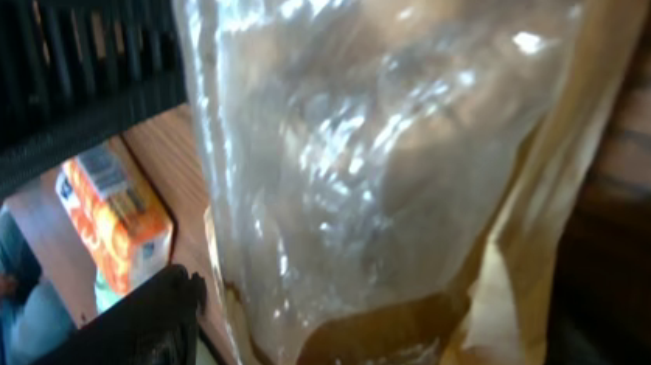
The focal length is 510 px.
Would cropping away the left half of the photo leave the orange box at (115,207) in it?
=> No.
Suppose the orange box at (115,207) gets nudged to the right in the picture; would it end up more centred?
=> Yes.
